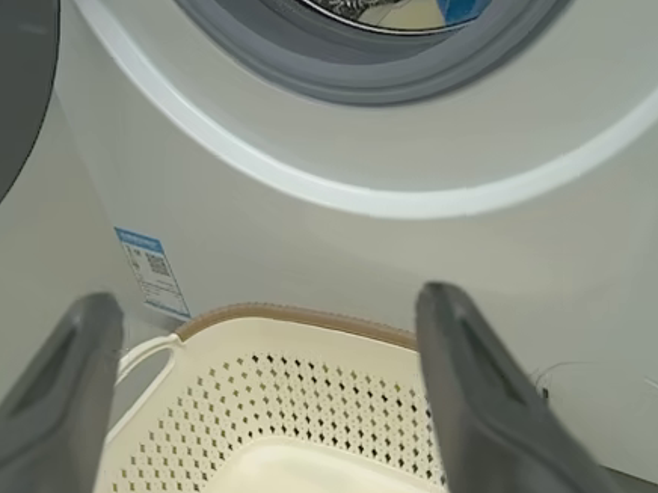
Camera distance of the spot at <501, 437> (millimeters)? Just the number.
79
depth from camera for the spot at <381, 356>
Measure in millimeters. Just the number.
554
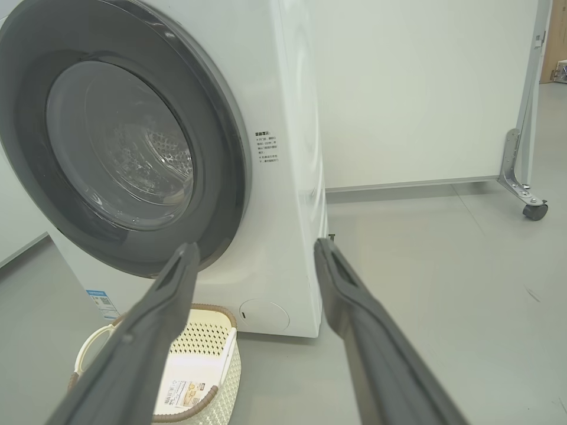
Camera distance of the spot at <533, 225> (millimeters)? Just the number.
880
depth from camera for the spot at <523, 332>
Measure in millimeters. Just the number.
595
